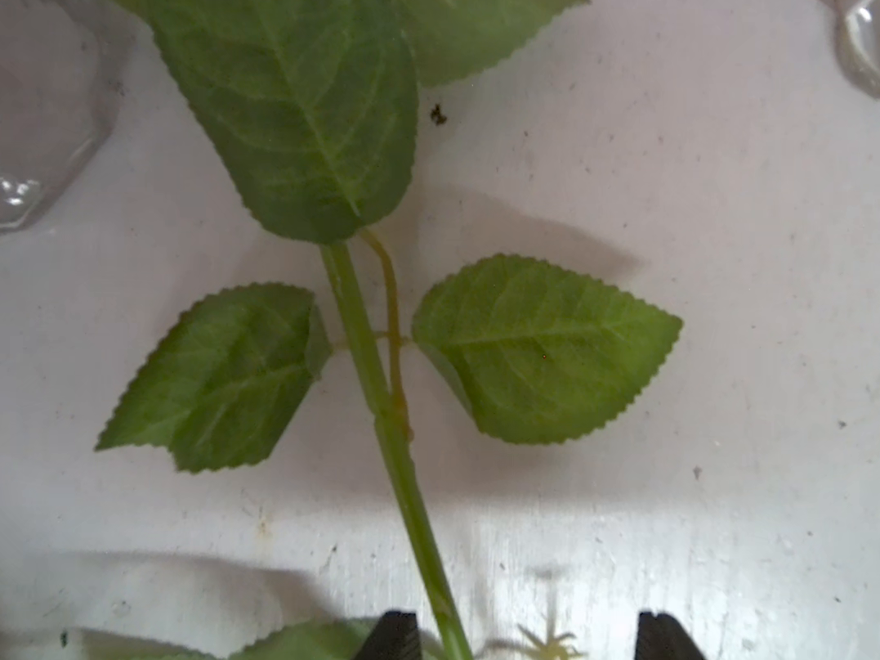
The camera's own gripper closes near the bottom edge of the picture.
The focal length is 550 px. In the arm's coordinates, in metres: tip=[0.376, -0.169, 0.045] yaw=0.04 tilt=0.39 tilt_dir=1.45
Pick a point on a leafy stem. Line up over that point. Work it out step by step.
Leafy stem: pixel (337, 255)
Where the gripper would land: (512, 556)
Error right in the picture ≈ -0.035 m
Error up in the picture ≈ 0.064 m
Picture right, in the arm's axes = (cos(yaw), sin(yaw)) = (cos(0.04), sin(0.04)) = (0.999, 0.040)
Picture up, in the arm's axes = (-sin(yaw), cos(yaw)) = (-0.040, 0.999)
Move = error right × picture right + error up × picture up = -0.035 × (0.999, 0.040) + 0.064 × (-0.040, 0.999) = (-0.038, 0.063) m
New position = tip + move = (0.376, -0.169) + (-0.038, 0.063) = (0.338, -0.106) m
Distance to move = √((-0.038)² + 0.063²) = 0.074 m
Lined up before moving (within 0.02 m)? 0.074 ≥ 0.02, so no
